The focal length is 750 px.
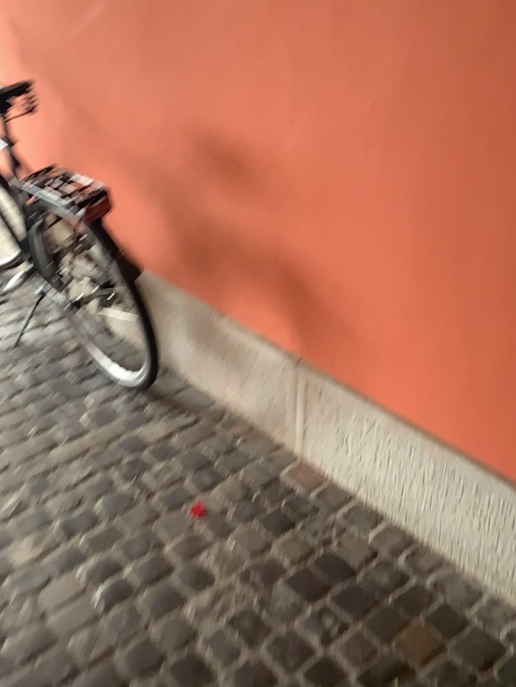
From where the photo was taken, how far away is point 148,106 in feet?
7.26

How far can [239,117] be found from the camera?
75.9 inches

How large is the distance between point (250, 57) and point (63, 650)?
147 centimetres

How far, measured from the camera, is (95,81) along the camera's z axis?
93.6 inches

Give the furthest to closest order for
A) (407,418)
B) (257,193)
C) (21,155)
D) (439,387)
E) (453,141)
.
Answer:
(21,155), (257,193), (407,418), (439,387), (453,141)

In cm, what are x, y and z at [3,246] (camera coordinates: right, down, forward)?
(-114, -43, 329)

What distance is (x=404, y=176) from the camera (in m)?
1.60

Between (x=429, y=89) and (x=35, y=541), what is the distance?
147cm

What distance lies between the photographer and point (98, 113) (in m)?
2.43

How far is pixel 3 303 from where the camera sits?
314 cm

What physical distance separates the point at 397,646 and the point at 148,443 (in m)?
0.98

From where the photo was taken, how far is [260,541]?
1.97m

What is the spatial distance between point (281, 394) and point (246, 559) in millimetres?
490

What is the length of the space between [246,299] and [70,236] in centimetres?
67

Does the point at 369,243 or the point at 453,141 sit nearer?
the point at 453,141

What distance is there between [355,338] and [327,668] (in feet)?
2.51

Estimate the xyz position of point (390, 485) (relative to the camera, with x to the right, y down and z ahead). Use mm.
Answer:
(343, 367, 1964)

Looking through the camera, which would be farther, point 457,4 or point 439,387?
point 439,387

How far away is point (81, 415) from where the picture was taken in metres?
2.45

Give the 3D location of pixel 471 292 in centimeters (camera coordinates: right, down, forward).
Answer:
(45, -11, 158)

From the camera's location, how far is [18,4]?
2565 millimetres

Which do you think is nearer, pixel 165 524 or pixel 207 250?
pixel 165 524

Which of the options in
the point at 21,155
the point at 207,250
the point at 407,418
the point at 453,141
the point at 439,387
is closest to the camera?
the point at 453,141
